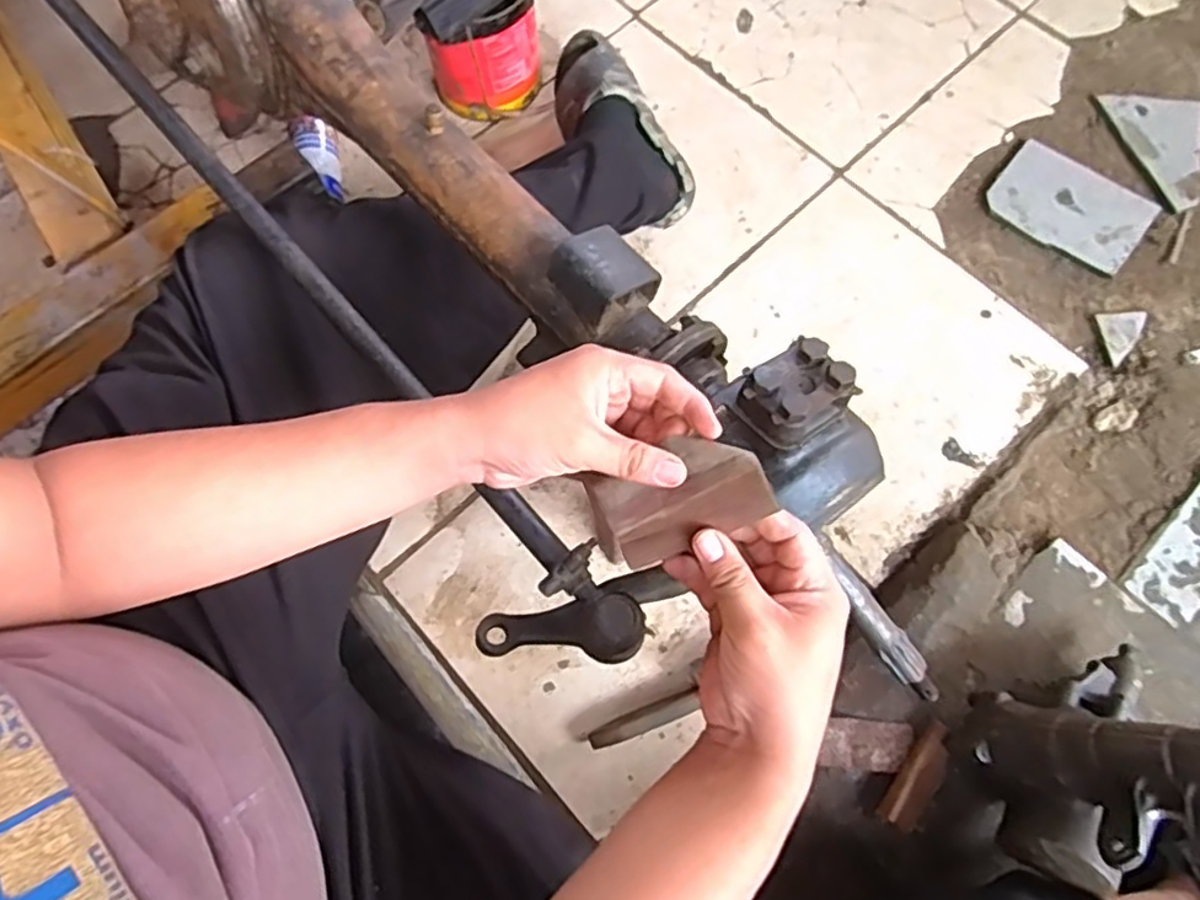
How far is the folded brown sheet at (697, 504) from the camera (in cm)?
43.3
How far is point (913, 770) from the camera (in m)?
0.73
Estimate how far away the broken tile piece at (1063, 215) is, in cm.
97.6
